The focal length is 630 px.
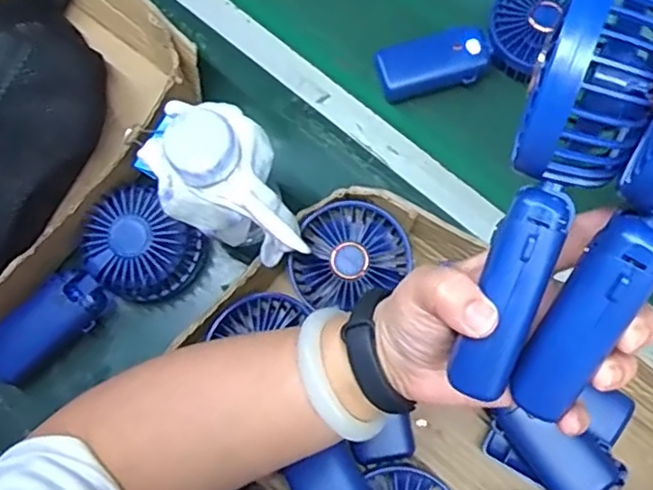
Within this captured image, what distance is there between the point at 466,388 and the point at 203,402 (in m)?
0.151

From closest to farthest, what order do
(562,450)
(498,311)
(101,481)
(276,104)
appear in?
(498,311) < (101,481) < (562,450) < (276,104)

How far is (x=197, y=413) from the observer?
0.349 m

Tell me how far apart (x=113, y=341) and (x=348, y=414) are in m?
0.240

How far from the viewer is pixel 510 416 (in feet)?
1.392

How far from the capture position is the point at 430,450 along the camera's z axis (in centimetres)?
46.4

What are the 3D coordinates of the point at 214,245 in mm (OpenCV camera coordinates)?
(-89, 0, 512)

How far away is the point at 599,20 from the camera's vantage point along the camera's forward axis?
0.717 ft

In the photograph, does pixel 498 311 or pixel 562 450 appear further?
pixel 562 450

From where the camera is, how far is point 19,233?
473 mm

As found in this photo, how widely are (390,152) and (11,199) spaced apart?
293mm

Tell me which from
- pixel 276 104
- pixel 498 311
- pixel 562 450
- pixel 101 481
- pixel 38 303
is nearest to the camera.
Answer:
pixel 498 311

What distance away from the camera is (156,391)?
0.361 metres

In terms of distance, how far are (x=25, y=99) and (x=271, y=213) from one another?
0.250 metres

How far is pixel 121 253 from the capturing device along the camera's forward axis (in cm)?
46.6

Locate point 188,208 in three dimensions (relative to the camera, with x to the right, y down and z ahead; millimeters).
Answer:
(-83, -22, 384)

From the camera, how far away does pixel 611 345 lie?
0.251 metres

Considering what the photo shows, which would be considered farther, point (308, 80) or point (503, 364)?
point (308, 80)

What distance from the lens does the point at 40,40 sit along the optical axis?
51.8 cm

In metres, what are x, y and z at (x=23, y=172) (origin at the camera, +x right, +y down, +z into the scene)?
(-0.227, -0.055, 0.486)

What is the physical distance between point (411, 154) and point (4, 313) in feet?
1.110

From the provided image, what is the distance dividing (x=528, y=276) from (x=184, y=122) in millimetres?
226

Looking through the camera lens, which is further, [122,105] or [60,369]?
[122,105]
